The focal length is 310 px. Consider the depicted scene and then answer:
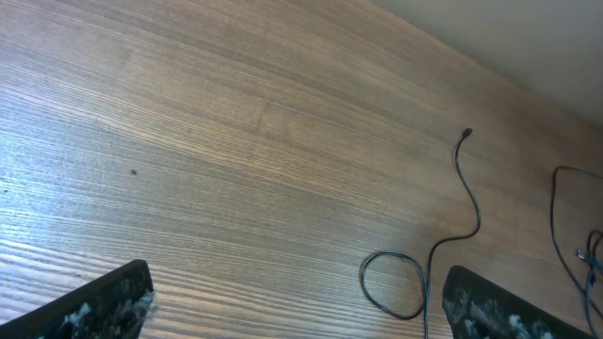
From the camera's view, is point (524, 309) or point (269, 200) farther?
point (269, 200)

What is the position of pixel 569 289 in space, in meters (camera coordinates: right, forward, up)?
(0.483, 0.546, -0.215)

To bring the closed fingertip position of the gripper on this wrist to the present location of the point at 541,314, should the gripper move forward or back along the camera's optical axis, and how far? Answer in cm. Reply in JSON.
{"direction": "back", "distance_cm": 3.2}

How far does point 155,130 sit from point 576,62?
31.52 inches

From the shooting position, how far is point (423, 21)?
0.589m

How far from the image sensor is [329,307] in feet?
1.159

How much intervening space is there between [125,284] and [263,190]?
282 millimetres

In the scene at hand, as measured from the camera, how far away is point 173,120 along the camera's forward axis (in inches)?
13.52

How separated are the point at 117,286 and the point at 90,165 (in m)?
0.274

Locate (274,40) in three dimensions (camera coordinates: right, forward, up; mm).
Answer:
(-39, 436, 187)

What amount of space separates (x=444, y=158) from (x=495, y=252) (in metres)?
0.173

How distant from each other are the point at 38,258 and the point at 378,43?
0.536 meters

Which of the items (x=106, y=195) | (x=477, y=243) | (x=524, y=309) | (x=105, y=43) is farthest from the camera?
(x=477, y=243)

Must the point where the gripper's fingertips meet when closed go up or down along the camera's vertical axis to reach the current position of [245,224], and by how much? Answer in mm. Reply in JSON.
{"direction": "down", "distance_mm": 27}

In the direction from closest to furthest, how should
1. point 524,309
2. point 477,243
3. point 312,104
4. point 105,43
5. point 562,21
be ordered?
point 524,309, point 105,43, point 312,104, point 477,243, point 562,21

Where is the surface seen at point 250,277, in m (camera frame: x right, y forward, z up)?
(-0.056, 0.328, -0.115)

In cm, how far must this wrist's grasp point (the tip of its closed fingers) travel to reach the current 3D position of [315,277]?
27.8

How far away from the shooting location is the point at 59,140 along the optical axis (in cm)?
29.2

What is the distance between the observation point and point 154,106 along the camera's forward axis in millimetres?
339

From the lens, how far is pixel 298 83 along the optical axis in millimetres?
430

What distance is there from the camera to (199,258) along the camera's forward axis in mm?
312

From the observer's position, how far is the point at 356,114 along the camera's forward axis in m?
0.458

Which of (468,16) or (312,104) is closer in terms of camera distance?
(312,104)

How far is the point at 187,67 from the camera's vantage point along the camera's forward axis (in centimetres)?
37.0

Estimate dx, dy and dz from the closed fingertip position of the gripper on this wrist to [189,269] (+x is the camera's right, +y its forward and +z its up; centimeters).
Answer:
(-11.2, 21.1, -6.6)

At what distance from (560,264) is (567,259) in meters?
0.030
